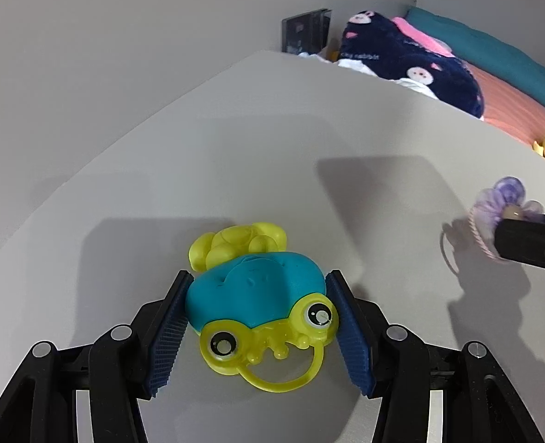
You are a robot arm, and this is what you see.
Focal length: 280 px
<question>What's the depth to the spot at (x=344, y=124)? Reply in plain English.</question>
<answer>Roughly 22.6 cm from the viewpoint.</answer>
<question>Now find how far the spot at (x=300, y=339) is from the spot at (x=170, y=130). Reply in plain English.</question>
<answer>Around 19.9 cm, point to point.</answer>
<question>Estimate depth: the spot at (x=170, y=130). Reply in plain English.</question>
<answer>Roughly 22.0 cm.</answer>
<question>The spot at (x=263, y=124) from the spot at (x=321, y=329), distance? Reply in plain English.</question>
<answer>They're about 17.8 cm apart.</answer>
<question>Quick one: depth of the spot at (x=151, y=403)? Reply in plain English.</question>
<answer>10.0 cm.</answer>
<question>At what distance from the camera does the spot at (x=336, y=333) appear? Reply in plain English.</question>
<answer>Maybe 9.7 cm.</answer>
